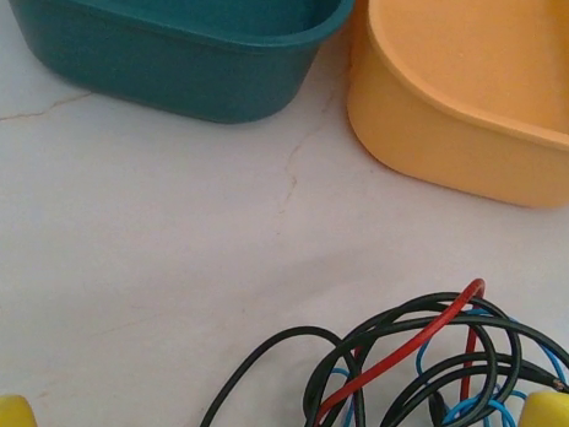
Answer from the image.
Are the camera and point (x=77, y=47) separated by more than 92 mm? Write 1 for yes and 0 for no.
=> 1
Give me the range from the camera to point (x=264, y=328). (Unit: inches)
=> about 7.9 in
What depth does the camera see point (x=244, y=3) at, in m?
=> about 0.294 m
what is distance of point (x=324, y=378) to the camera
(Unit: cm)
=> about 16.7 cm
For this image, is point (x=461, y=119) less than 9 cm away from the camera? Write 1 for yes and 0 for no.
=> 0
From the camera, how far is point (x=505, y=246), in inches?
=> about 9.9 in
